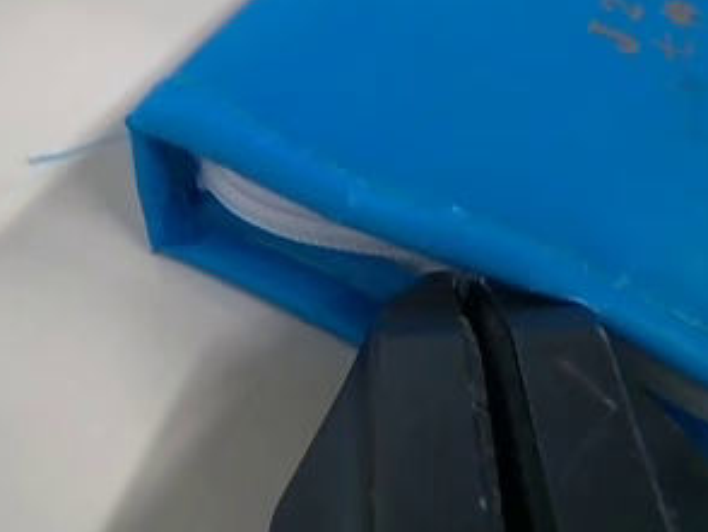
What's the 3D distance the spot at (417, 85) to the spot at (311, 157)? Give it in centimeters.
1.8

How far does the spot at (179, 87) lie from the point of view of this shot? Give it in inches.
3.7

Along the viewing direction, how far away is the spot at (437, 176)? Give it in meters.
0.093

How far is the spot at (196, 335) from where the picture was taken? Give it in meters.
0.100

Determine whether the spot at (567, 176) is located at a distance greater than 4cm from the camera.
Yes.

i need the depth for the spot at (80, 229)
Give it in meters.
0.105

